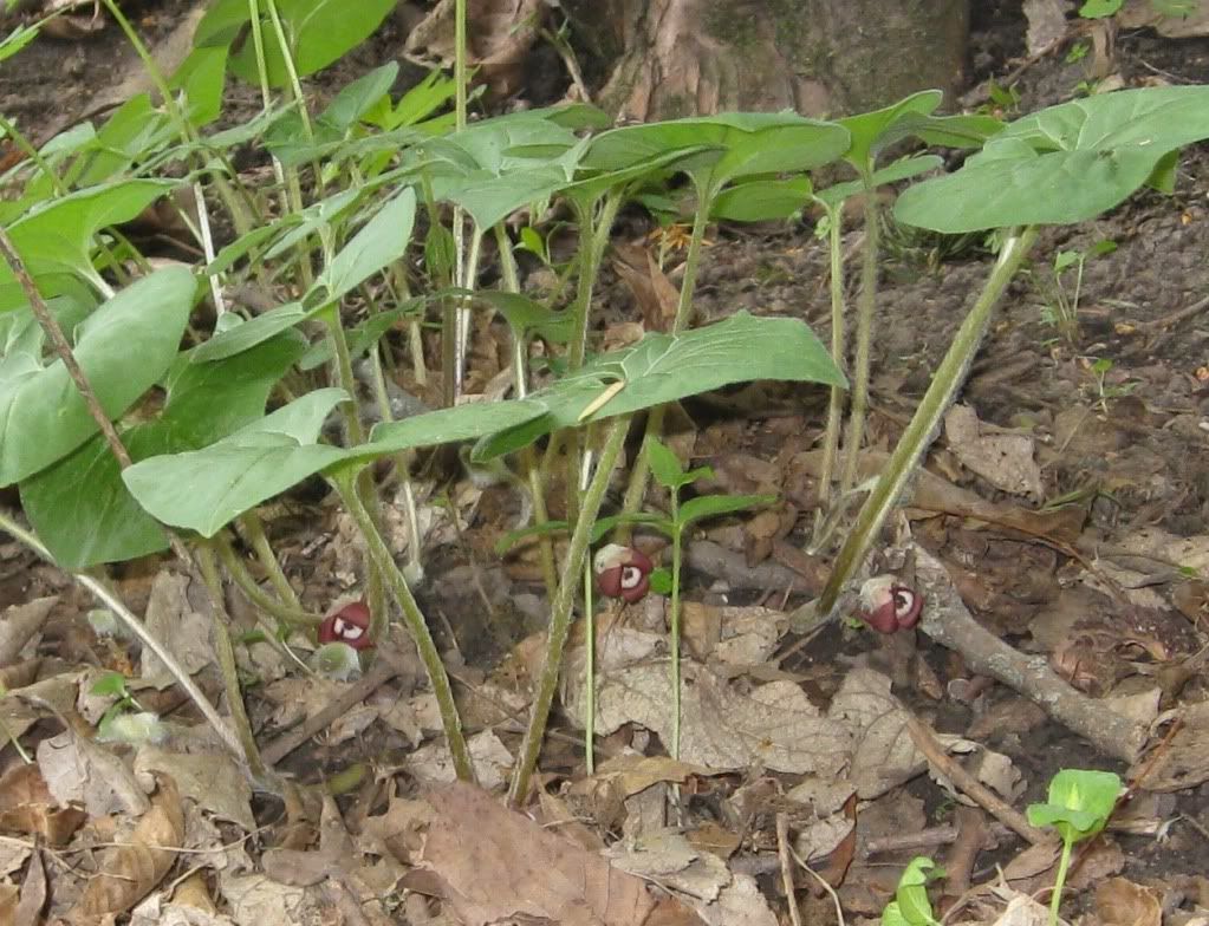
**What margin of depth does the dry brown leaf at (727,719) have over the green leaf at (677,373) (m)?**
0.163 metres

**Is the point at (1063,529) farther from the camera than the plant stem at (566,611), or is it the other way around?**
the point at (1063,529)

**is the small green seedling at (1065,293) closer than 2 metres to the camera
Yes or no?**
yes

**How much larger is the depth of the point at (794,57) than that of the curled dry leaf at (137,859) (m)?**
0.323 metres

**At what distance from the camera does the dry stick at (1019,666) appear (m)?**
0.690 metres

